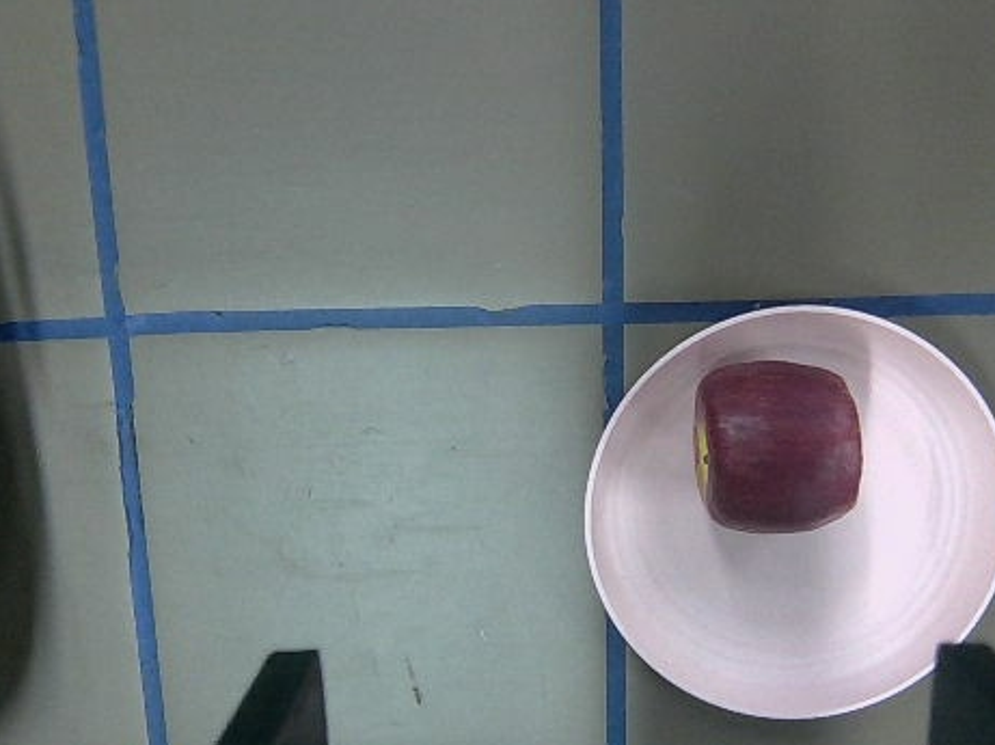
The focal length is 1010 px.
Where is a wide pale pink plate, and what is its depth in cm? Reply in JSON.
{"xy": [816, 627], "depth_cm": 50.3}
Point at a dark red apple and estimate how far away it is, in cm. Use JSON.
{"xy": [780, 445], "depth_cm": 40.9}
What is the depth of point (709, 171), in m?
0.466
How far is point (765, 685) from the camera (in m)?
0.499
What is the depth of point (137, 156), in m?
0.472
